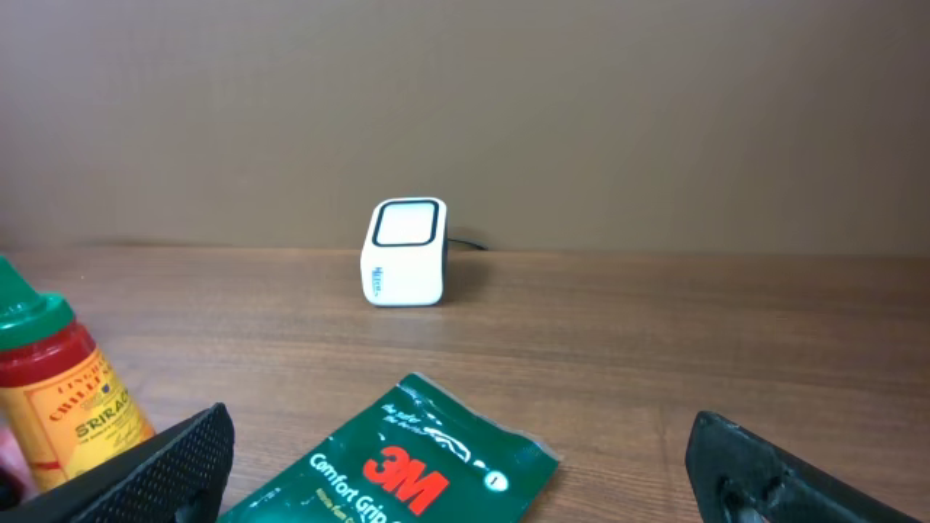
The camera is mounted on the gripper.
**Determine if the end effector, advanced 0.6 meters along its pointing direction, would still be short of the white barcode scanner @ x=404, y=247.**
nope

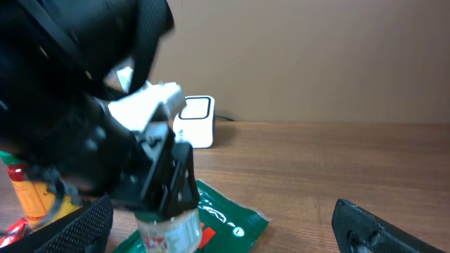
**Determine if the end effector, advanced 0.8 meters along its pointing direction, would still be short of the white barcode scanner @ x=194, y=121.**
nope

